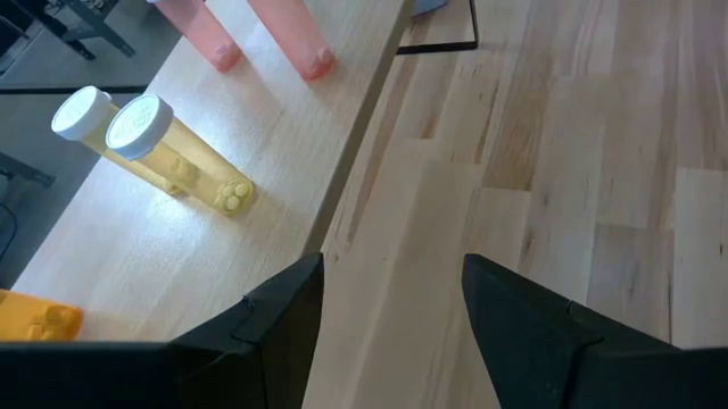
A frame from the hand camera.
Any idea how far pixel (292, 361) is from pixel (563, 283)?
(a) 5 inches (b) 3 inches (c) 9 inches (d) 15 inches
c
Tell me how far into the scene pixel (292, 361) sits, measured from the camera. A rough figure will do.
3 inches.
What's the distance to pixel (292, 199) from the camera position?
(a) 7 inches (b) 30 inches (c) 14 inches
a
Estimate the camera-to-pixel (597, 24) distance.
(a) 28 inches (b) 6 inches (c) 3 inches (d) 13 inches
d
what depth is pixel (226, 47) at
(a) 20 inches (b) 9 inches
b
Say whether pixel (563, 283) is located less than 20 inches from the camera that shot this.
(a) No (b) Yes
b
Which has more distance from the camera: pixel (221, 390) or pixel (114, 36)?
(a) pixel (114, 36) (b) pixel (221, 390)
a
